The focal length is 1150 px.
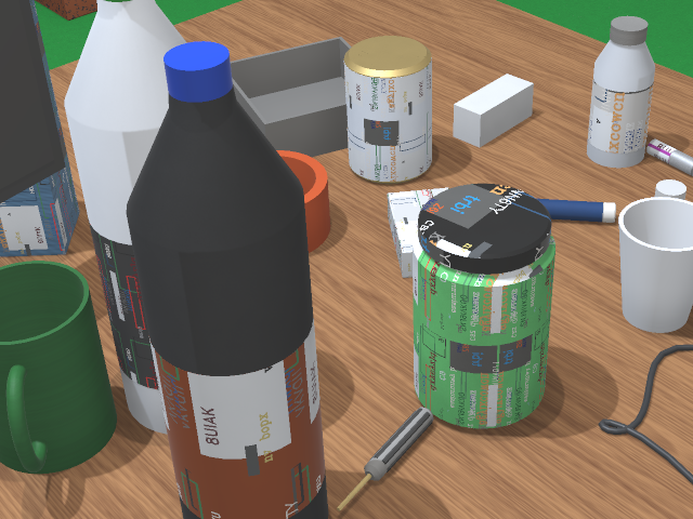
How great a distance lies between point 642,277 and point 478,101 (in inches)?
12.11

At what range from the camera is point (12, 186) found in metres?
0.852

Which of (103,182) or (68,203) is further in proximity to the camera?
(68,203)

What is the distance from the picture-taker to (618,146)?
39.44 inches

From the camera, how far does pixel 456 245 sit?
26.98 inches

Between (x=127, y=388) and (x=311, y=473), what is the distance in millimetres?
176

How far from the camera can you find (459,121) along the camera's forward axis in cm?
105.5

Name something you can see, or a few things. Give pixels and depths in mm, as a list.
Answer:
- bottle (229,303): 555 mm
- can (389,108): 961 mm
- jar (482,304): 693 mm

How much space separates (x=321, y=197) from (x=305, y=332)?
0.328 metres

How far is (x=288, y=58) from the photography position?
113.6 cm

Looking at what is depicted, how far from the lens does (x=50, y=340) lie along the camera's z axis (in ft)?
2.262

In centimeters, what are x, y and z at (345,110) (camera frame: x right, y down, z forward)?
(0.0, -13.4, 104.0)

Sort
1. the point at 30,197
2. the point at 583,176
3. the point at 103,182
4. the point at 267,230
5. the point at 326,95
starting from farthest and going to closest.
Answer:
1. the point at 326,95
2. the point at 583,176
3. the point at 30,197
4. the point at 103,182
5. the point at 267,230

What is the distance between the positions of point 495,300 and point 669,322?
19.7 cm

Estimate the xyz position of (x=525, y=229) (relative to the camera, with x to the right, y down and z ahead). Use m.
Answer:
(0.108, -0.018, 0.696)

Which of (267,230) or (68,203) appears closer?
(267,230)

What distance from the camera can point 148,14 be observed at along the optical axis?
24.76 inches

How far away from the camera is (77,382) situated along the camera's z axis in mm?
719
